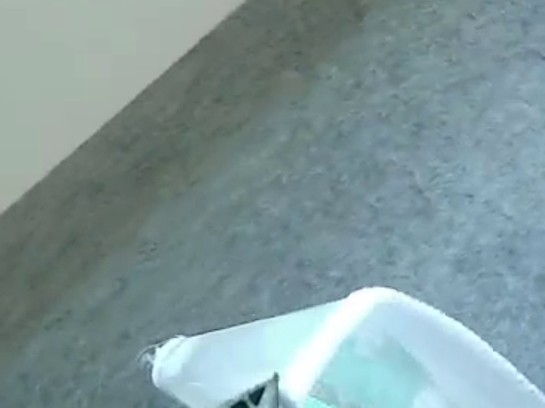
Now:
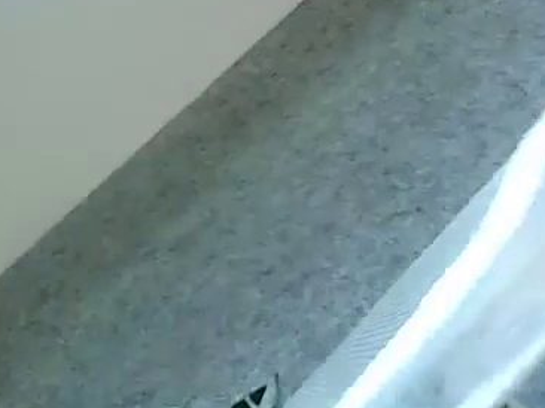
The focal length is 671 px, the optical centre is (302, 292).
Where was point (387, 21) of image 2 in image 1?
[297, 83]
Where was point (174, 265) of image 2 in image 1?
[86, 341]
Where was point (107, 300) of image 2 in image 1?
[14, 372]
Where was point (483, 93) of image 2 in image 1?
[390, 192]
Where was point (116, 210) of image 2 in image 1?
[14, 262]
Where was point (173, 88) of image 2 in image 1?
[71, 126]
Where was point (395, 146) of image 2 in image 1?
[308, 238]
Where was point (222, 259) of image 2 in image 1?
[137, 341]
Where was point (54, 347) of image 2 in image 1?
out of view
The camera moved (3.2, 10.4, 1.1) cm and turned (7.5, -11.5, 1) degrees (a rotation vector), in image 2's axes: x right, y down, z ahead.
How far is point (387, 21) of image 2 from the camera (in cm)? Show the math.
In image 1: (297, 83)
Lens distortion: small
Corrected for the turn = (297, 83) rotated by (-7.5, 11.5, -1) degrees = (429, 172)
Shift in y = 172 - 21 = 151 px
Pixels from centre = 172 - 292 = -120 px
Depth = (focal length * move down - pixels from centre * move ahead) / shift = (671 * 10.4 - (-120) * 1.1) / 151 = (6978.4 - (-132)) / 151 = 7110.4 / 151 = 47.1 cm
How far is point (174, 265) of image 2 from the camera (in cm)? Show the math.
In image 1: (86, 341)
Lens distortion: small
Corrected for the turn = (86, 341) rotated by (-7.5, 11.5, -1) degrees = (227, 429)
Shift in y = 429 - 265 = 164 px
Pixels from centre = 429 - 292 = 137 px
Depth = (focal length * move down - pixels from centre * move ahead) / shift = (671 * 10.4 - 137 * 1.1) / 164 = (6978.4 - 150.7) / 164 = 6827.7 / 164 = 41.6 cm
